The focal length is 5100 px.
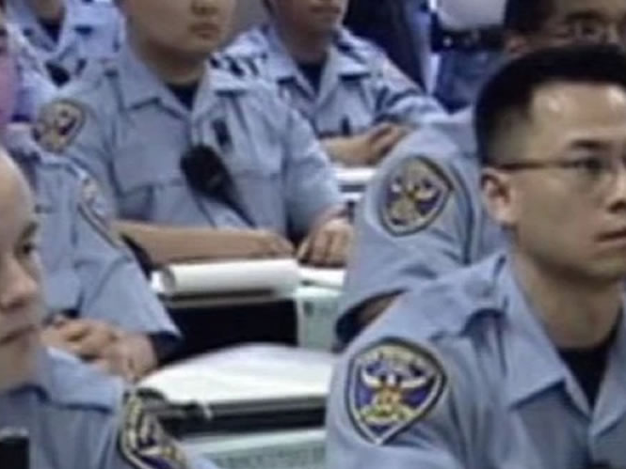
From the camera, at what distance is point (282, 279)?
26.4 feet

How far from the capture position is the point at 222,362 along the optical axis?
7.41 metres

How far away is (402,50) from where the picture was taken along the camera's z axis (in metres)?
13.4

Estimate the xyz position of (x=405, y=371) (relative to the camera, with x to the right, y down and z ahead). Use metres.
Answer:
(0.10, 0.14, 5.30)

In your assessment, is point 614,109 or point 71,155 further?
point 71,155

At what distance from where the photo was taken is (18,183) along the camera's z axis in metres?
4.85

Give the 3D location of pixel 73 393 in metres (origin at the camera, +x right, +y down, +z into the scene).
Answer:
(-0.23, 0.15, 4.93)

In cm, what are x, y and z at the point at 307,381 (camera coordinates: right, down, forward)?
(-1, 20, 703)

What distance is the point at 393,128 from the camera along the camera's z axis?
11.7m

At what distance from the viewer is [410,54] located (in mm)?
13385

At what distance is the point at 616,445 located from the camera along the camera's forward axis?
5.48 meters

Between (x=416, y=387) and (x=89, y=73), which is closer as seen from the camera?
(x=416, y=387)

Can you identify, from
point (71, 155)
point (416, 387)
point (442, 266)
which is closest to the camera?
point (416, 387)

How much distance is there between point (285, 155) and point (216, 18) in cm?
37

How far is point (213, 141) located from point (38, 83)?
1411mm

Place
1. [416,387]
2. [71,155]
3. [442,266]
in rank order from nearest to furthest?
1. [416,387]
2. [442,266]
3. [71,155]

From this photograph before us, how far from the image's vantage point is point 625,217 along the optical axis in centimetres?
559

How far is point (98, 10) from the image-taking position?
12.9 meters

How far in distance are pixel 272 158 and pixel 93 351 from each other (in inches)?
104

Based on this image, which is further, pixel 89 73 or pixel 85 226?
pixel 89 73

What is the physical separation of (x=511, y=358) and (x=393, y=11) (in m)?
8.13

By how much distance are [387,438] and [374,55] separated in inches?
280

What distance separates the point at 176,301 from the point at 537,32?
76 centimetres
